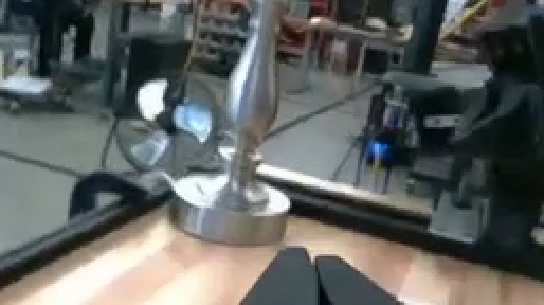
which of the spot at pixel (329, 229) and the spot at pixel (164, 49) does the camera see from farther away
the spot at pixel (164, 49)
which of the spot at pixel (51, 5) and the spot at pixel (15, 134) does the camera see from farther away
the spot at pixel (51, 5)
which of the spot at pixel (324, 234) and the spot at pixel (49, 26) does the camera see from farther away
the spot at pixel (49, 26)
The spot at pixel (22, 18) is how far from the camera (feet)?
12.1 feet
